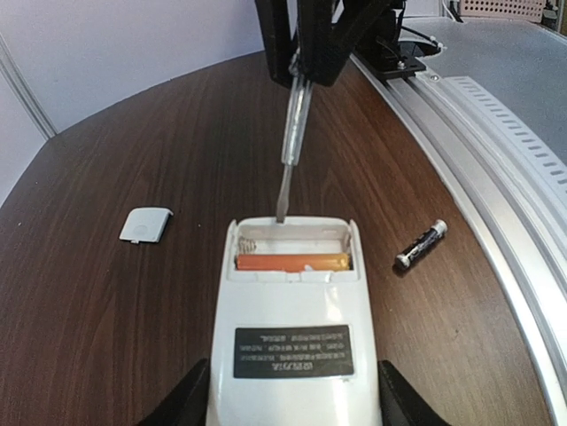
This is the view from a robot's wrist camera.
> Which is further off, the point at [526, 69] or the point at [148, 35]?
the point at [148, 35]
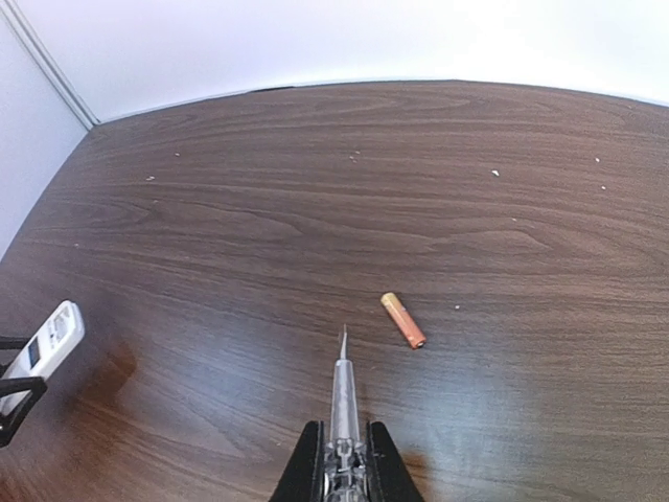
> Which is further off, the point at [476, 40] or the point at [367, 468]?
the point at [476, 40]
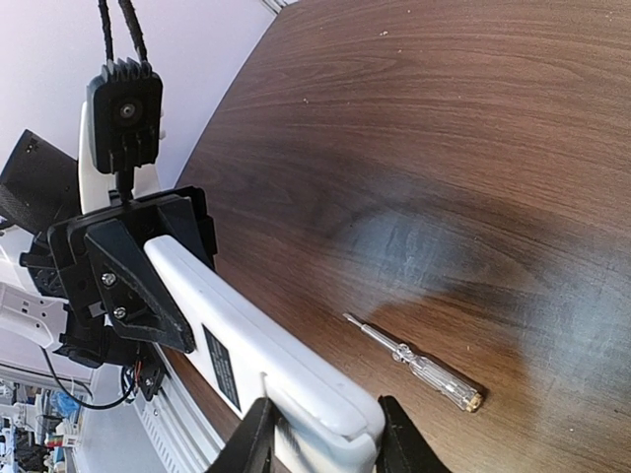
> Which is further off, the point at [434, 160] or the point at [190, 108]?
the point at [190, 108]
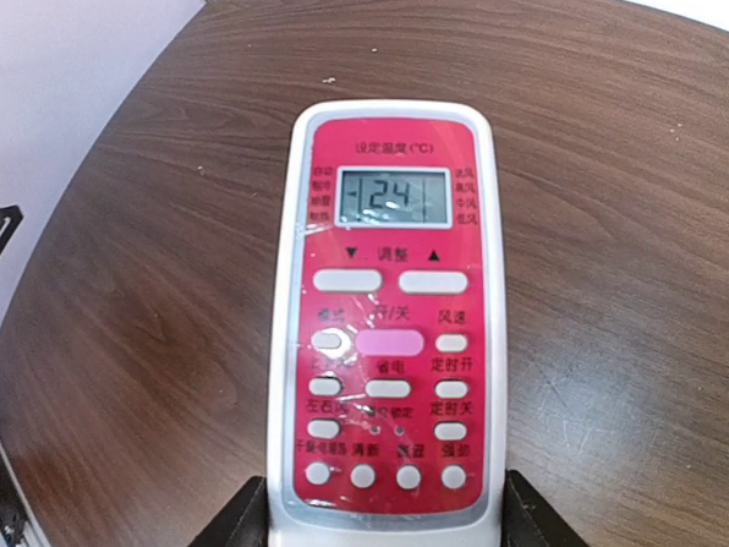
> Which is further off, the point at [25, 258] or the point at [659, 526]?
the point at [25, 258]
